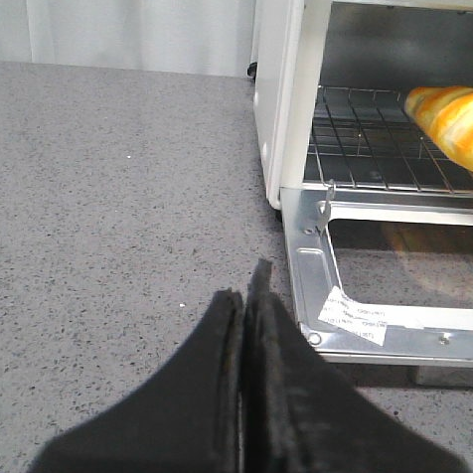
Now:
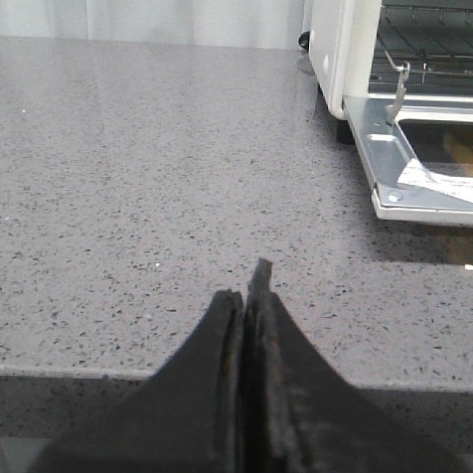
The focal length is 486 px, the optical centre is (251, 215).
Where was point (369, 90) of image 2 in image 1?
[304, 180]
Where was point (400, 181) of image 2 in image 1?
[321, 318]
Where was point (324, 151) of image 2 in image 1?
[263, 234]
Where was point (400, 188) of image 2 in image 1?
[320, 328]
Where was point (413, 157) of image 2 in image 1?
[335, 282]
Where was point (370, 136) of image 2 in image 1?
[299, 250]
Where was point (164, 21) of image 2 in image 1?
[111, 46]
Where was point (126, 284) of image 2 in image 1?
hidden
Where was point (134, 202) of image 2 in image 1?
[78, 316]
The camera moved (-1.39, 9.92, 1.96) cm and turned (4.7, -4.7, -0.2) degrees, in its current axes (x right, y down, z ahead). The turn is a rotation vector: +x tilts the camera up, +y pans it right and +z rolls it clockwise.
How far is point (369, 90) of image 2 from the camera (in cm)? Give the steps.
In image 1: (304, 180)
Lens distortion: small
With the camera's turn undone = (304, 180) rotated by (-4.7, 4.7, 0.2) degrees = (345, 220)
Parallax in y = 220 − 90 = 130 px
Pixels from centre = 220 − 215 = 5 px
Depth = (focal length × move down − pixels from centre × move ahead) / parallax = (486 × 9.92 − 5 × 1.96) / 130 = (4821.12 − 9.8) / 130 = 4811.32 / 130 = 37.0 cm
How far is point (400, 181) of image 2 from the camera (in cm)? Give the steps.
In image 1: (321, 318)
Lens distortion: small
With the camera's turn undone = (321, 318) rotated by (-4.7, 4.7, 0.2) degrees = (364, 363)
Parallax in y = 363 − 181 = 182 px
Pixels from centre = 363 − 215 = 148 px
Depth = (focal length × move down − pixels from centre × move ahead) / parallax = (486 × 9.92 − 148 × 1.96) / 182 = (4821.12 − 290.08) / 182 = 4531.04 / 182 = 24.9 cm
